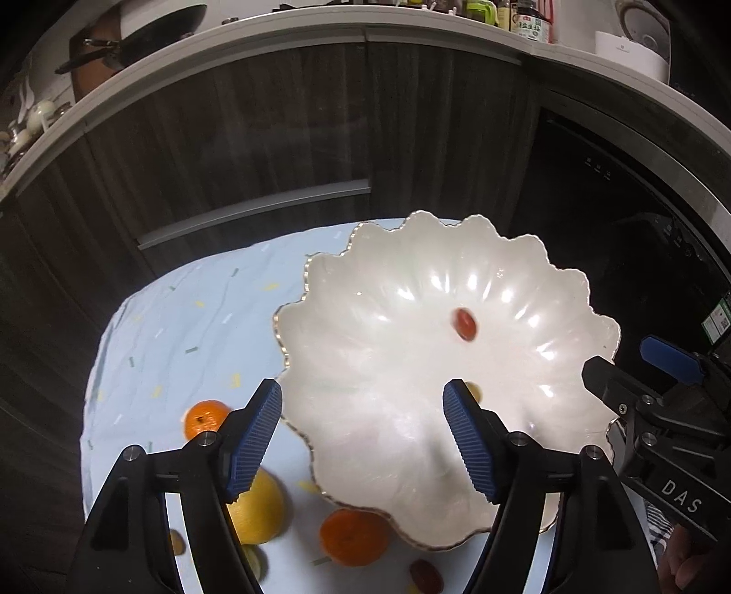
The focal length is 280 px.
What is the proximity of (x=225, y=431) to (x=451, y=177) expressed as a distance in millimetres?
697

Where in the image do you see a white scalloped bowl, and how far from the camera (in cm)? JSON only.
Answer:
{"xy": [411, 283], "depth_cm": 28.2}

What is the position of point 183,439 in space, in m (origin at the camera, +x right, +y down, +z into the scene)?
(-0.162, 0.116, 0.198)

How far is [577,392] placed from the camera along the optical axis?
0.184m

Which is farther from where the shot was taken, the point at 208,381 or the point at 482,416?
the point at 208,381

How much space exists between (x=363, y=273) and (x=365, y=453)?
0.162 m

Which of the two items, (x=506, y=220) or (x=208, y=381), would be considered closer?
(x=208, y=381)

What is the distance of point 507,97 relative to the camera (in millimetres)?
440

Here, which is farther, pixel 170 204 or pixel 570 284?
pixel 170 204

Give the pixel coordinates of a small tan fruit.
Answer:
[474,389]

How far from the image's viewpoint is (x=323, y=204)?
599 mm

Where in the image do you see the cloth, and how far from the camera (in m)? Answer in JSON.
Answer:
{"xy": [183, 320], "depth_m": 0.281}

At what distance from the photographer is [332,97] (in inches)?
16.28

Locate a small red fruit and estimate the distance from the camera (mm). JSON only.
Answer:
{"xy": [465, 323], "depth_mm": 262}

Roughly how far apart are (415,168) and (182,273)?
0.519 m

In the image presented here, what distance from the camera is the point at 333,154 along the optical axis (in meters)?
0.513

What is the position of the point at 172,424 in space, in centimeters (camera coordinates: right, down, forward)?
(-17.8, 10.7, 20.5)

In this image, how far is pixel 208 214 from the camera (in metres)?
0.536

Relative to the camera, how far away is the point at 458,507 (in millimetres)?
142

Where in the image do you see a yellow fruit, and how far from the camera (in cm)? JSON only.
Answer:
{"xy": [261, 510], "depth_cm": 13.6}

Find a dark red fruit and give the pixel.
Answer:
(426,576)

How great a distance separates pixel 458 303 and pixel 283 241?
237 mm

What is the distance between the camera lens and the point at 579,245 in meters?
0.476
